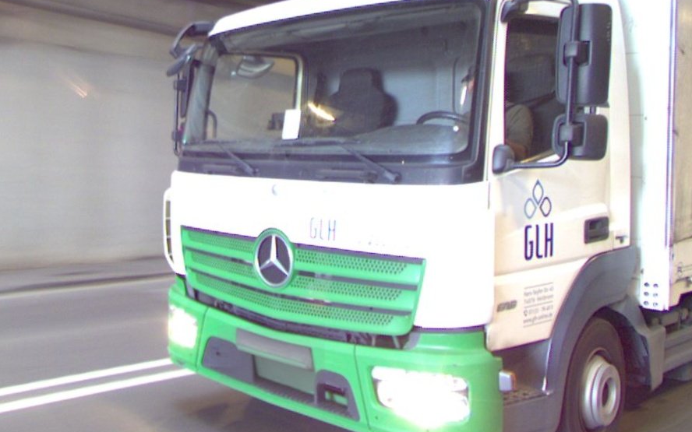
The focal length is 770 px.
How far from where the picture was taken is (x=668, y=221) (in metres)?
4.82

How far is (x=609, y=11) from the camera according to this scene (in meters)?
3.85

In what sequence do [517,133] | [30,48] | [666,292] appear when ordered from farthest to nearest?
[30,48] > [666,292] > [517,133]

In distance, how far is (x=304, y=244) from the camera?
4.31 metres

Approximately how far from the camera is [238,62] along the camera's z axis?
16.7 feet

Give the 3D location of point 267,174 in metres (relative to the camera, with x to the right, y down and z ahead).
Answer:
(-0.46, -0.23, 4.47)

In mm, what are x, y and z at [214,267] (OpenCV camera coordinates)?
(-830, 314, 4862)

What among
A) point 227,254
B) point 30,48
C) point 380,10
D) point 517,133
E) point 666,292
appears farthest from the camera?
point 30,48

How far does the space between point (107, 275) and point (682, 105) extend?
7.05 meters

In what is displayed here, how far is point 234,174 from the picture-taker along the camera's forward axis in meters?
4.66

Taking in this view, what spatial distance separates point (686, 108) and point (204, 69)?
271 cm

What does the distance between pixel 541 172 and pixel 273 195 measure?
140cm

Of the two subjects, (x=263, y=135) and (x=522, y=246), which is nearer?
(x=522, y=246)

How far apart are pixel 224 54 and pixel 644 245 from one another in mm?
2711

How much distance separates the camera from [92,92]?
10.6 meters

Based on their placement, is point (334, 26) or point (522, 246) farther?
point (334, 26)

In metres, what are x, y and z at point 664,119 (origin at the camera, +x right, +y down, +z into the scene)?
(1.73, -0.53, 4.80)

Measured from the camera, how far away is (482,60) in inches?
207

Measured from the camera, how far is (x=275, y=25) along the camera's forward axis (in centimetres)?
463

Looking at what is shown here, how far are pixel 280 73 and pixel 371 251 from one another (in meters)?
2.08

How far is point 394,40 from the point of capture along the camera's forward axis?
564 cm

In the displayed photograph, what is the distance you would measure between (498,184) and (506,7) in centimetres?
81

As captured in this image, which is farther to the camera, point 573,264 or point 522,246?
point 573,264
